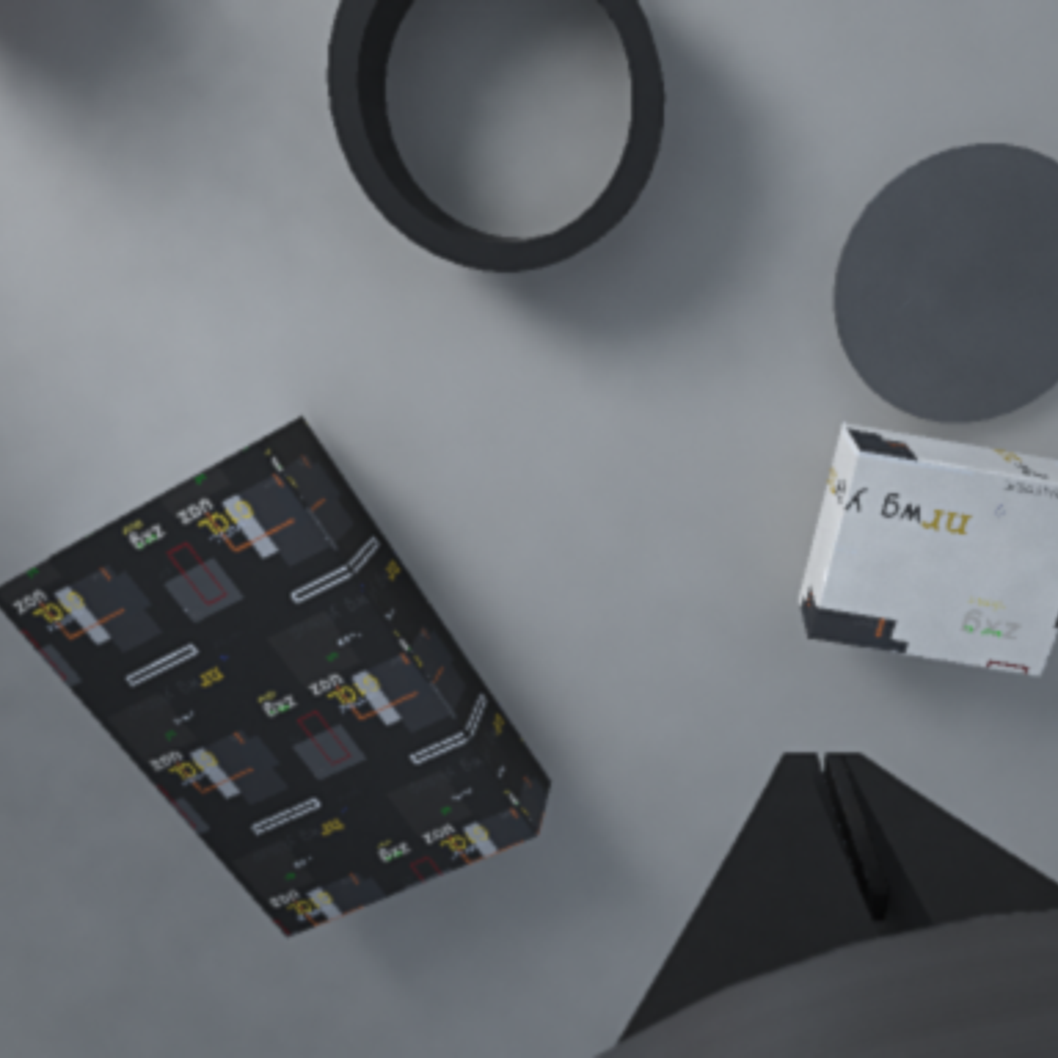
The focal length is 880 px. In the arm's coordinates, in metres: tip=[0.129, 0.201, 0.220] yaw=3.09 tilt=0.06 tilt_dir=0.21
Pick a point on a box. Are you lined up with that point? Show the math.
Box: at (949, 549)
Where the gripper would land: (742, 400)
Gap right in the image: about 0.065 m
Gap up in the image: about -0.040 m
Image right, in the arm's axes = (cos(yaw), sin(yaw)) = (cos(3.09), sin(3.09)) = (-0.999, 0.052)
Image up, in the arm's axes = (-sin(yaw), cos(yaw)) = (-0.052, -0.999)
Move = gap right * image right + gap up * image up = 0.065 * (-0.999, 0.052) + (-0.040) * (-0.052, -0.999) = (-0.063, 0.043) m
Goal = tip + move = (0.129, 0.201) + (-0.063, 0.043) = (0.066, 0.244) m
Distance to move = sqrt((-0.063)^2 + 0.043^2) = 0.076 m
Lined up (within 0.02 m)? 0.076 >= 0.02, so no
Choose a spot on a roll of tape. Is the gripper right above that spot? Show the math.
Roll of tape: at (411, 205)
Where the gripper would land: (742, 400)
Gap right in the image: about -0.099 m
Gap up in the image: about 0.062 m
Image right, in the arm's axes = (cos(yaw), sin(yaw)) = (cos(3.09), sin(3.09)) = (-0.999, 0.052)
Image up, in the arm's axes = (-sin(yaw), cos(yaw)) = (-0.052, -0.999)
Move = gap right * image right + gap up * image up = -0.099 * (-0.999, 0.052) + 0.062 * (-0.052, -0.999) = (0.096, -0.067) m
Goal = tip + move = (0.129, 0.201) + (0.096, -0.067) = (0.225, 0.134) m
Distance to move = sqrt(0.096^2 + (-0.067)^2) = 0.117 m
Lined up (within 0.02 m)? 0.117 >= 0.02, so no
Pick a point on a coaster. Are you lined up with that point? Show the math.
Coaster: at (973, 282)
Where the gripper would land: (742, 400)
Gap right in the image: about 0.070 m
Gap up in the image: about 0.040 m
Image right, in the arm's axes = (cos(yaw), sin(yaw)) = (cos(3.09), sin(3.09)) = (-0.999, 0.052)
Image up, in the arm's axes = (-sin(yaw), cos(yaw)) = (-0.052, -0.999)
Move = gap right * image right + gap up * image up = 0.070 * (-0.999, 0.052) + 0.040 * (-0.052, -0.999) = (-0.072, -0.036) m
Goal = tip + move = (0.129, 0.201) + (-0.072, -0.036) = (0.057, 0.165) m
Distance to move = sqrt((-0.072)^2 + (-0.036)^2) = 0.080 m
Lined up (within 0.02 m)? 0.080 >= 0.02, so no
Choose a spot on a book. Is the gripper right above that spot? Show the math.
Book: at (285, 684)
Where the gripper would land: (742, 400)
Gap right in the image: about -0.157 m
Gap up in the image: about -0.095 m
Image right, in the arm's axes = (cos(yaw), sin(yaw)) = (cos(3.09), sin(3.09)) = (-0.999, 0.052)
Image up, in the arm's axes = (-sin(yaw), cos(yaw)) = (-0.052, -0.999)
Move = gap right * image right + gap up * image up = -0.157 * (-0.999, 0.052) + (-0.095) * (-0.052, -0.999) = (0.162, 0.087) m
Goal = tip + move = (0.129, 0.201) + (0.162, 0.087) = (0.291, 0.288) m
Distance to move = sqrt(0.162^2 + 0.087^2) = 0.184 m
Lined up (within 0.02 m)? 0.184 >= 0.02, so no
